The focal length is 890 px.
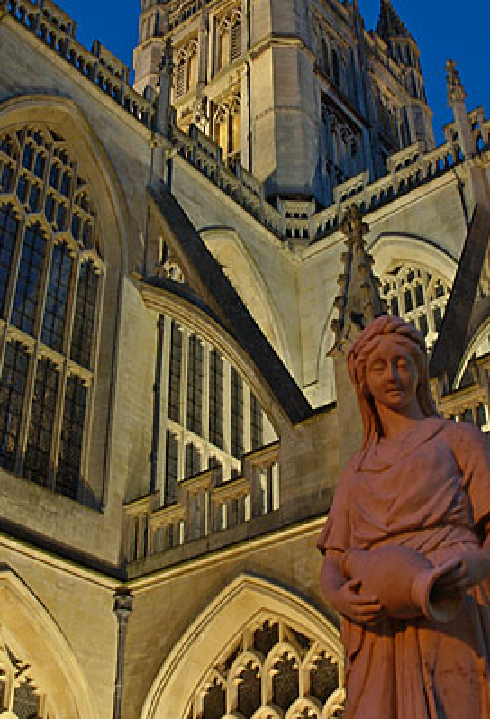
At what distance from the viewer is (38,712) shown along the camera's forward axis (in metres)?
9.46

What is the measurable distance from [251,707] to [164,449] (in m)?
4.08

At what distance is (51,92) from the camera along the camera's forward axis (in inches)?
518

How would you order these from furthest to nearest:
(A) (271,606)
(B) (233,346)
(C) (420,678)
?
(B) (233,346), (A) (271,606), (C) (420,678)

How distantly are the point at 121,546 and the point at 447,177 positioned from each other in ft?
29.1

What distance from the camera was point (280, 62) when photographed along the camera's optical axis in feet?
76.1

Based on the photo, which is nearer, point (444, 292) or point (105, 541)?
point (105, 541)

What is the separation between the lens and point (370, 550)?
2.56 metres

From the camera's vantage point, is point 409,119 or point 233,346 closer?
point 233,346

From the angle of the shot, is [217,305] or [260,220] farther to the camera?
[260,220]

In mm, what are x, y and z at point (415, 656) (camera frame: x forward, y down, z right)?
(2477, 826, 474)

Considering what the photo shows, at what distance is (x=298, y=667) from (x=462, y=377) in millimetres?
4121

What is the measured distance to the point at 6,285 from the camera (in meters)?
11.6

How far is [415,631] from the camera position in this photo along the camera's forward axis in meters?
2.51

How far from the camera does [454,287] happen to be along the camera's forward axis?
11607 mm

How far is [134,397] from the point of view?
1210cm

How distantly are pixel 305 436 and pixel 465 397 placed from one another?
5.86 feet

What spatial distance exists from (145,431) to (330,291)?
604 centimetres

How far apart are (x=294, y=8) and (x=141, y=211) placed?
13321 millimetres

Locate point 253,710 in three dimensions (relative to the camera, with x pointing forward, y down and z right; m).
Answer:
(9.17, 3.60, 0.08)

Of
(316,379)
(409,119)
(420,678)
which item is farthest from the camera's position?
(409,119)

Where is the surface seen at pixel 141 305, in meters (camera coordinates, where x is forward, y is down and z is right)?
(12.92, -0.79, -1.50)

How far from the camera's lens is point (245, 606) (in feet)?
31.0
